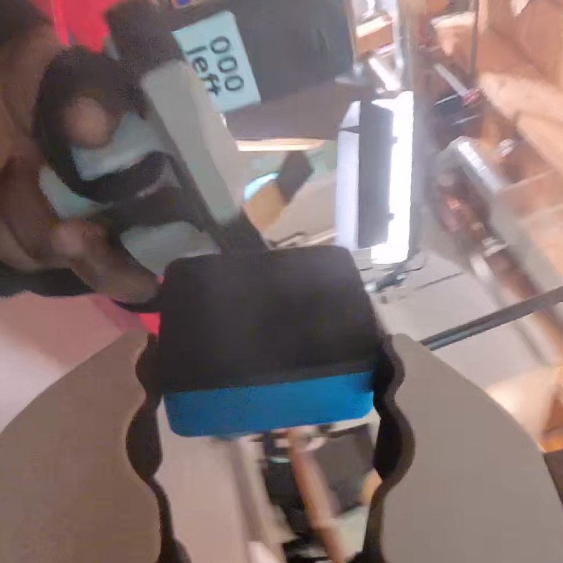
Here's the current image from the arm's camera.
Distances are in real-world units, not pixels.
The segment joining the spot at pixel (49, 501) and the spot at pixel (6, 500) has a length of 6 mm.
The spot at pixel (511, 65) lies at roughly 5121 mm from the camera.
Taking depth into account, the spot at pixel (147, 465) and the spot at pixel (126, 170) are 120 mm apart.
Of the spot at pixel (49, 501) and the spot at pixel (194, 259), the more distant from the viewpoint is the spot at pixel (194, 259).
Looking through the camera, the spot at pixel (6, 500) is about 76 mm away.
